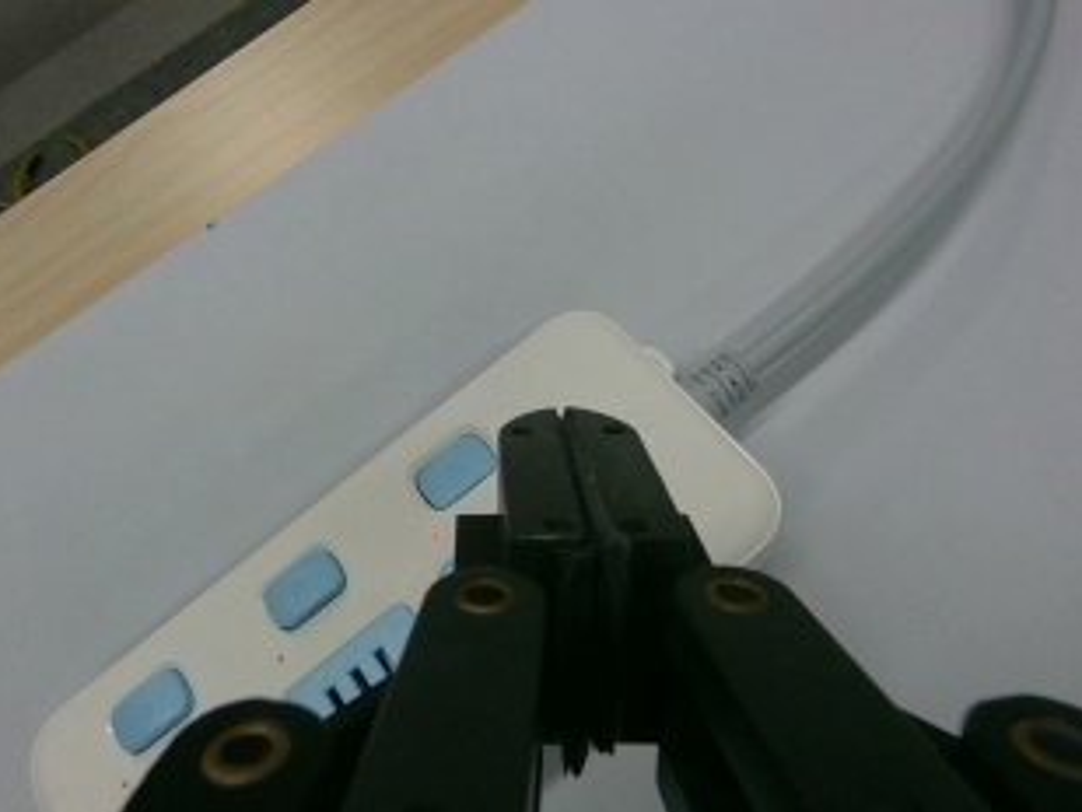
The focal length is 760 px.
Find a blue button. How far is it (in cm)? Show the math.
Pixel: (456, 470)
Edges: (421, 497), (486, 445)
Apparent span = sqrt((486 - 421)**2 + (497 - 445)**2) = 83 px
True span ~ 1.9 cm
Distance = focal length * true span / apparent span = 760 * 1.9 / 83 = 17.4 cm
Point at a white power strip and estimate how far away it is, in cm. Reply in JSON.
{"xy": [292, 533], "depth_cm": 17.4}
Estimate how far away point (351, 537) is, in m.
0.170
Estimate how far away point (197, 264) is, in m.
0.254
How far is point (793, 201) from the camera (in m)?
0.212
